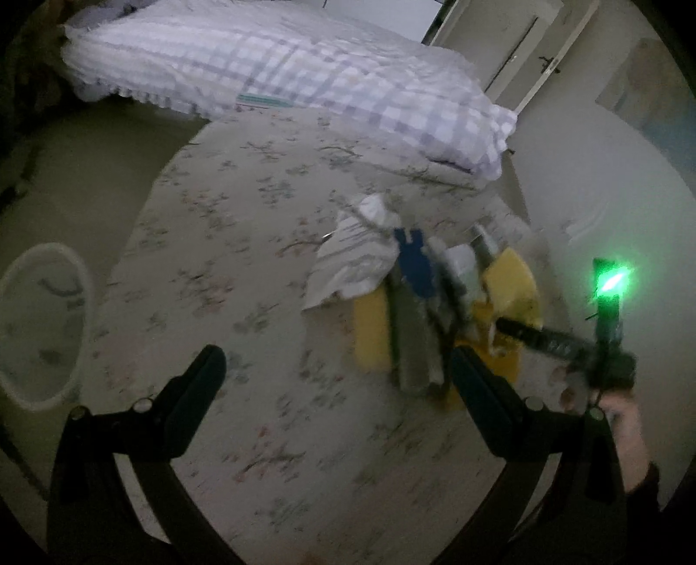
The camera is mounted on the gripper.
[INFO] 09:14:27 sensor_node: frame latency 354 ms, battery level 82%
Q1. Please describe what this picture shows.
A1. A gripper is held over a table with a floral-patterned covering that bears a pile of assorted items, some of them yellow, with a bed behind it and a hand holding a device with a green light at the right.

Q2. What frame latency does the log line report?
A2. 354 ms

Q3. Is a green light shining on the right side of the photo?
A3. Yes, it is.

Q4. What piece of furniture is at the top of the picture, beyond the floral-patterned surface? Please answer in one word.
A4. Bed

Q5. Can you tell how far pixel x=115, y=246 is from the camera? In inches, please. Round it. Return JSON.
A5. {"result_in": 19}

